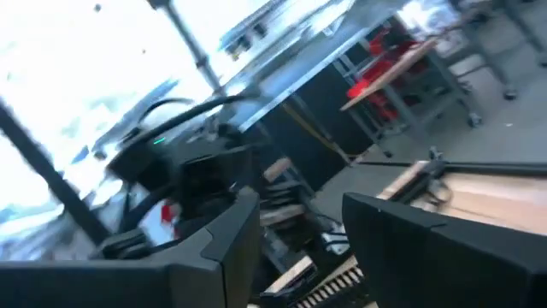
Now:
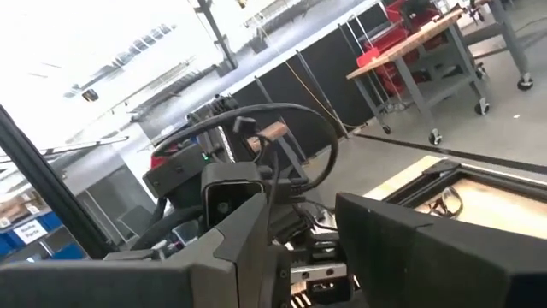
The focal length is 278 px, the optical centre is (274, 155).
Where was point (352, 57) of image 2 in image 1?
[343, 91]
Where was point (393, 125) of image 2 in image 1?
[393, 149]
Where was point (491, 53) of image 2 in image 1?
[472, 71]
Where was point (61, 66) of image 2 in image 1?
[73, 131]
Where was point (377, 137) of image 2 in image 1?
[379, 162]
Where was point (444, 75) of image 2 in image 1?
[433, 96]
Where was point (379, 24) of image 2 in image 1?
[364, 58]
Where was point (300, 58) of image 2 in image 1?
[295, 98]
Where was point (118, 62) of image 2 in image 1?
[124, 122]
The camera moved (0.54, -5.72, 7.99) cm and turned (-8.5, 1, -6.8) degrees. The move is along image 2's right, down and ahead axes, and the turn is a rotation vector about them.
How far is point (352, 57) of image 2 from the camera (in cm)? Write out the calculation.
Same point in image 1: (343, 91)
Lens distortion: small
Without the rotation = (343, 91) rotated by (8.5, -1, 6.8) degrees = (351, 55)
Disparity in y = 55 - 57 = -2 px, too small to triangulate
Depth by eye ≈ 449.8 cm
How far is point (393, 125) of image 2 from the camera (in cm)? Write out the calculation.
Same point in image 1: (393, 149)
Lens distortion: small
Without the rotation = (393, 149) rotated by (8.5, -1, 6.8) degrees = (391, 122)
Disparity in y = 122 - 125 = -3 px, too small to triangulate
Depth by eye ≈ 396.7 cm
